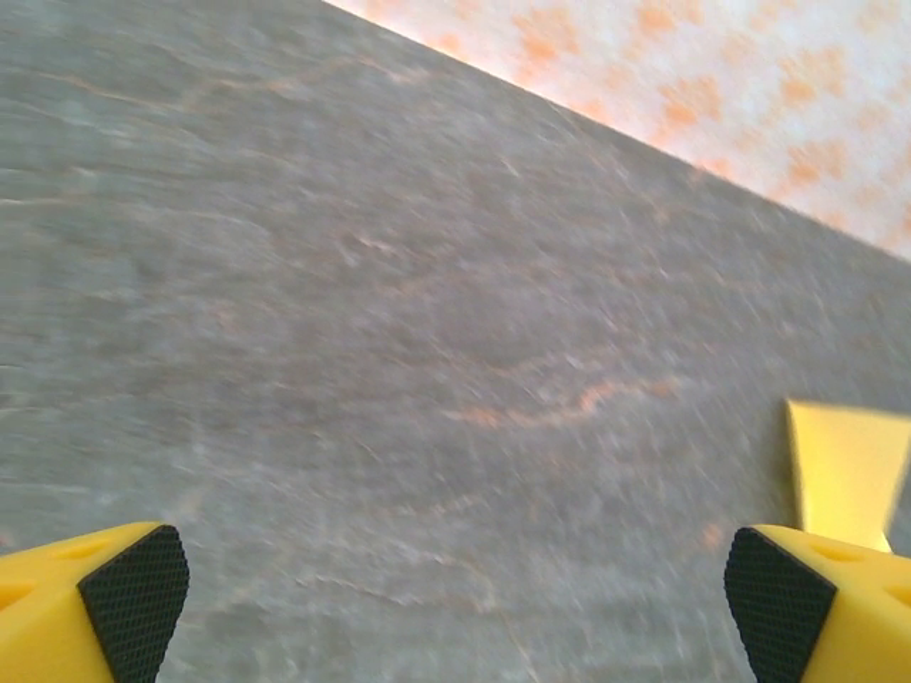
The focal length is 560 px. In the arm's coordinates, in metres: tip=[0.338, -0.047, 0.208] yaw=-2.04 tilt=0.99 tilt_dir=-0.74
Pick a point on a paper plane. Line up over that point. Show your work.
Paper plane: pixel (849, 467)
Spot straight below the gripper: (303, 608)
Gap right in the image ≈ 0.354 m
Gap up in the image ≈ 0.089 m
Image right, in the arm's axes = (cos(yaw), sin(yaw)) = (cos(-2.04), sin(-2.04)) = (-0.452, -0.892)
Image up, in the arm's axes = (-sin(yaw), cos(yaw)) = (0.892, -0.452)
Move = gap right * image right + gap up * image up = 0.354 * (-0.452, -0.892) + 0.089 * (0.892, -0.452) = (-0.081, -0.356) m
Target = tip + move = (0.338, -0.047) + (-0.081, -0.356) = (0.257, -0.403) m
Length of the move = sqrt((-0.081)^2 + (-0.356)^2) = 0.365 m
Lined up before the move (within 0.02 m)? 0.365 >= 0.02, so no
